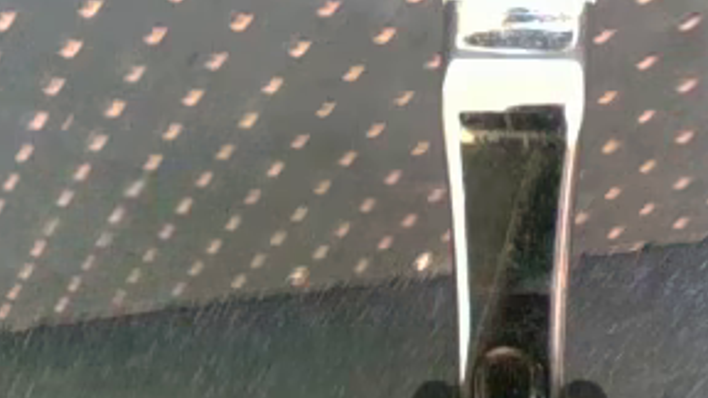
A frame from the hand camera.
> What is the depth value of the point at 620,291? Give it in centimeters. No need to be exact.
Approx. 31 cm
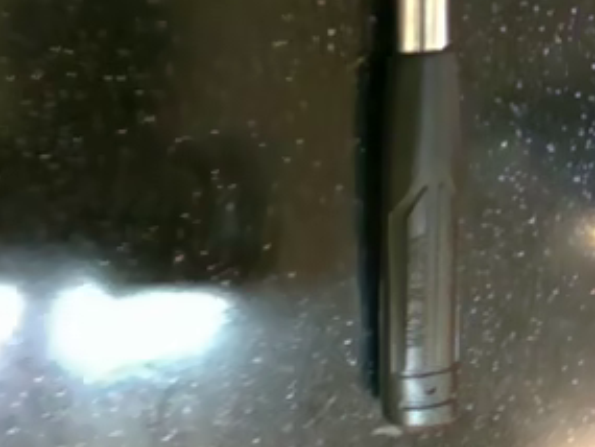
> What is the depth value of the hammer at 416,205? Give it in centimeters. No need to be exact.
Approx. 14 cm
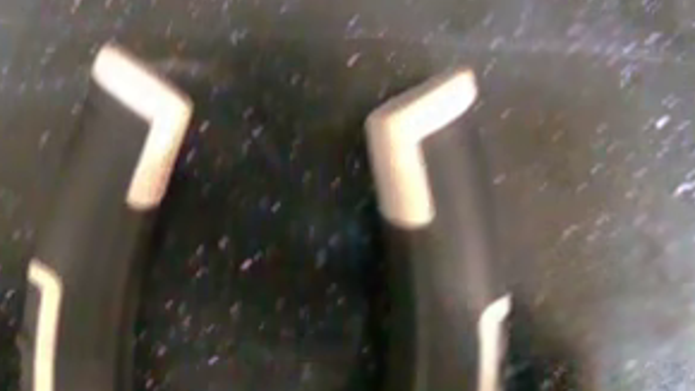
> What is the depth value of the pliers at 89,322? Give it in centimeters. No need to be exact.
Approx. 9 cm
